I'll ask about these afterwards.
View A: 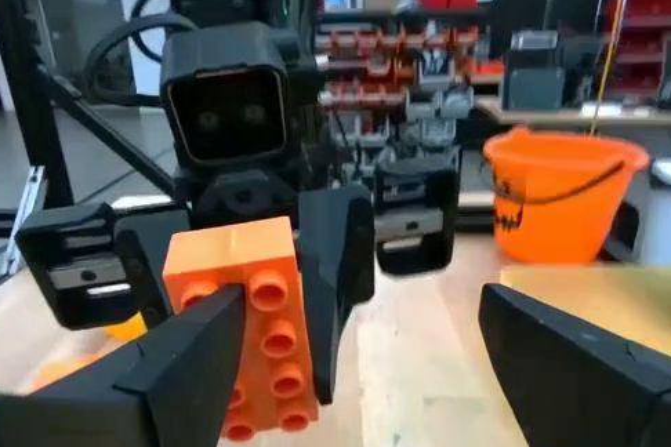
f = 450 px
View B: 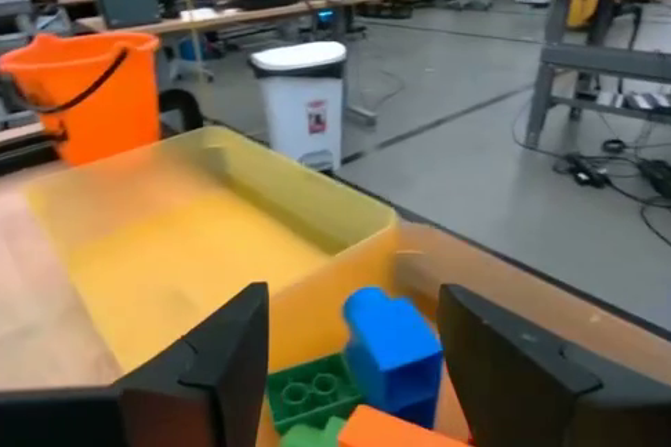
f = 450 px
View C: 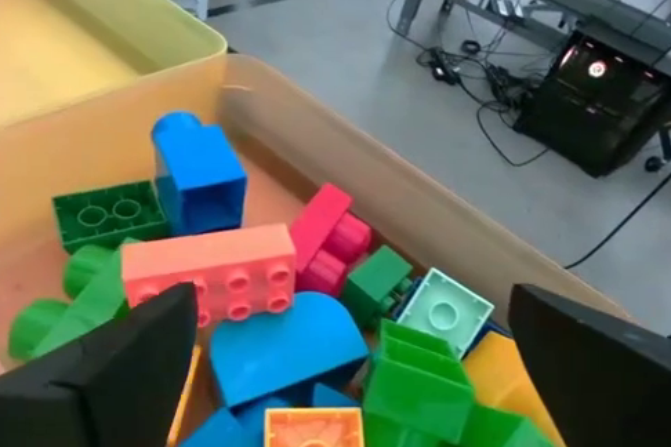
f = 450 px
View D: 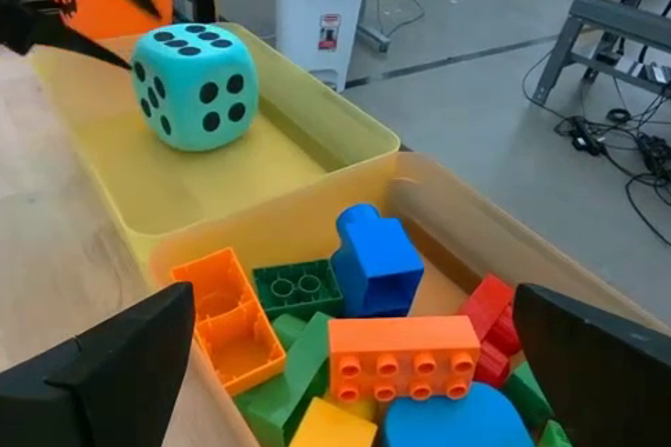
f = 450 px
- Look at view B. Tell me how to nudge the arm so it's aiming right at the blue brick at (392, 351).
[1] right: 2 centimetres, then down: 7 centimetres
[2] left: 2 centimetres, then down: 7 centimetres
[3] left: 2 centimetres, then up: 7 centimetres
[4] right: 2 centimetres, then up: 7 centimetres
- [1] right: 2 centimetres, then down: 7 centimetres
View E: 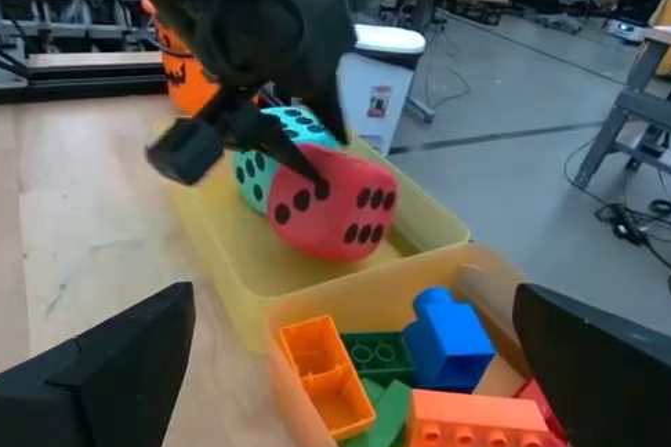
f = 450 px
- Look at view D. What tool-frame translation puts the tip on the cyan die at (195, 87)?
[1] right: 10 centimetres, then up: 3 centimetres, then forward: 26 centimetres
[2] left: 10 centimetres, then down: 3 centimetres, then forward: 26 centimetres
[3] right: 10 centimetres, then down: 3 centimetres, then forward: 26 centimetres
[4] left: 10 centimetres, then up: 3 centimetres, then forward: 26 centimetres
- [4] left: 10 centimetres, then up: 3 centimetres, then forward: 26 centimetres
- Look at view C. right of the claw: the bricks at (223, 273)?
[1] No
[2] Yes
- [1] No
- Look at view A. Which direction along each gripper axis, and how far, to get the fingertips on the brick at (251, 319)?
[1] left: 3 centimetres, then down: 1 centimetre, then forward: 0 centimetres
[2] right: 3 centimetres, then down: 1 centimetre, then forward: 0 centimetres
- [1] left: 3 centimetres, then down: 1 centimetre, then forward: 0 centimetres
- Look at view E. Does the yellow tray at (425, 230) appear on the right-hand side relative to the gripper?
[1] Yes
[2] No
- [1] Yes
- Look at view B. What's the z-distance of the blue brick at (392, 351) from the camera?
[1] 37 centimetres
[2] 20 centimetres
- [2] 20 centimetres
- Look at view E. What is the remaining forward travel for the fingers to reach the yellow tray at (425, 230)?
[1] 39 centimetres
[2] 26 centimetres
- [2] 26 centimetres
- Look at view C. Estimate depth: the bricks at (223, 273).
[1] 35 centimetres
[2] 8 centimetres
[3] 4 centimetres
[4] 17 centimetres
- [4] 17 centimetres
